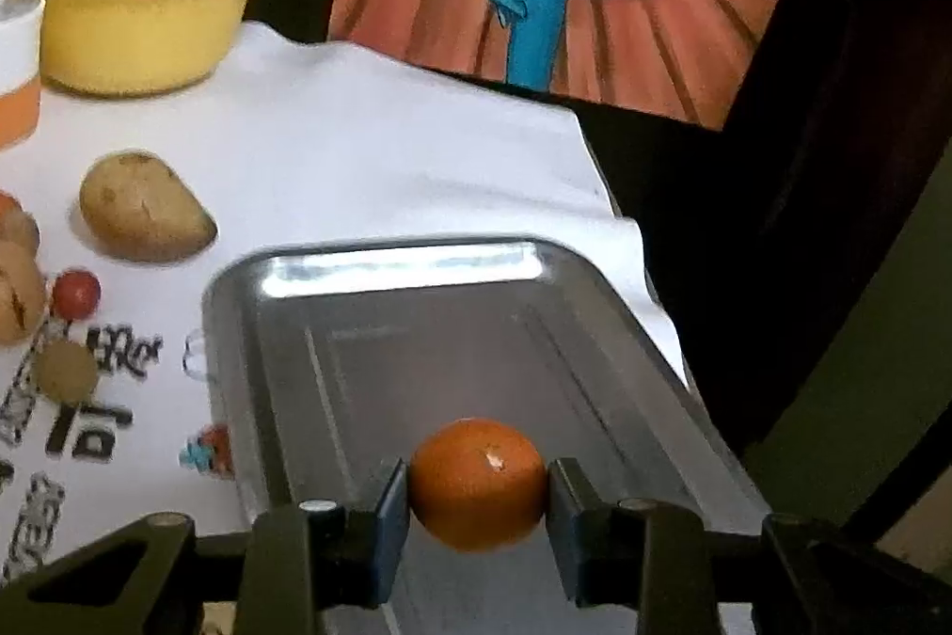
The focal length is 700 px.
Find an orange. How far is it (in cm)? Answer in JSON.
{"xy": [479, 482], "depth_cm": 13.8}
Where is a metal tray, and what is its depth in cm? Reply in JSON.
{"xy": [376, 257], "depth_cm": 36.0}
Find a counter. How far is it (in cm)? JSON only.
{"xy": [376, 125], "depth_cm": 51.7}
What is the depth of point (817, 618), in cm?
6.6
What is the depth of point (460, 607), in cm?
23.2
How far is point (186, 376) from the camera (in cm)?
28.2
